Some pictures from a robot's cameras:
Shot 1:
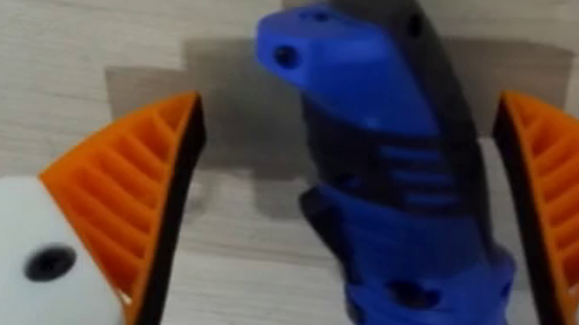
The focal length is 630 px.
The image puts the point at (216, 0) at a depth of 0.187 meters.
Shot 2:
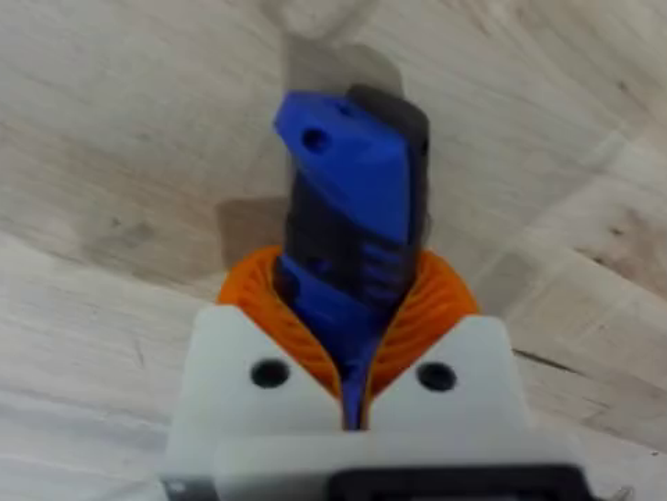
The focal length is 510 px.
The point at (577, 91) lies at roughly 0.169 meters from the camera.
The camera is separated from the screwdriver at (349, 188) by 0.161 meters.
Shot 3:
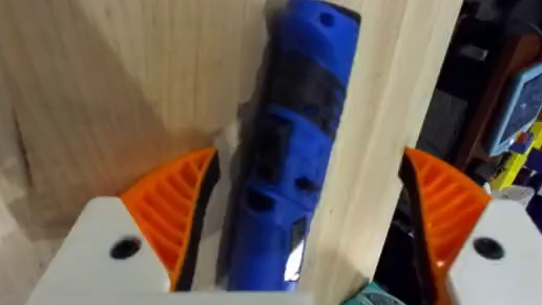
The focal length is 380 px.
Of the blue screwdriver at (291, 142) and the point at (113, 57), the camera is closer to the point at (113, 57).
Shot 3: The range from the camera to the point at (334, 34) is 0.174 meters.
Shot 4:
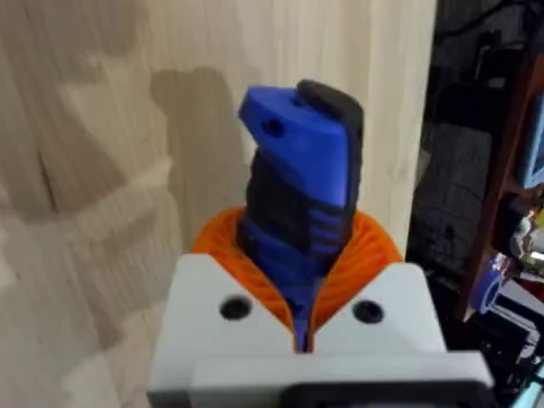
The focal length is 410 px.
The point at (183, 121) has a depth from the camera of 0.222 meters.
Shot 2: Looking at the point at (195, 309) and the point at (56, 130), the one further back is the point at (195, 309).
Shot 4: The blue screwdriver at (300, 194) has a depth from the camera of 0.150 meters.
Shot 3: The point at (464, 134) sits 0.969 meters from the camera.
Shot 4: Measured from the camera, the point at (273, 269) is 0.164 meters away.
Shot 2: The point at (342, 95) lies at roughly 0.160 meters from the camera.
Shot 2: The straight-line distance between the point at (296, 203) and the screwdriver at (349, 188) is 0.019 meters.
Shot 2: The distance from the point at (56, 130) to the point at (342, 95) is 0.090 meters.
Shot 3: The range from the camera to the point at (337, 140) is 0.282 meters.
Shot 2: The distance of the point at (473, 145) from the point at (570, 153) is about 0.038 meters.
